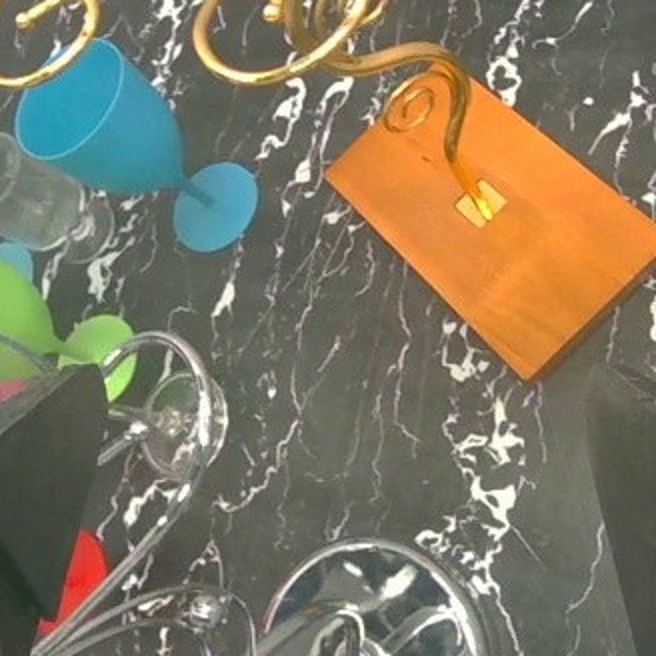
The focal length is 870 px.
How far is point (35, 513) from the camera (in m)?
0.12
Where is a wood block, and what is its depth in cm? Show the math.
Pixel: (531, 273)
Opposite edges: (428, 282), (559, 147)
Size in pixels = √((559 − 428)² + (282 − 147)²) = 188 px
Real size ≈ 11.9 cm
Depth = focal length × real size ÷ size in pixels = 870 × 11.9 ÷ 188 = 55.1 cm
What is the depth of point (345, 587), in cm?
51.0
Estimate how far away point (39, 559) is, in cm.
11.8
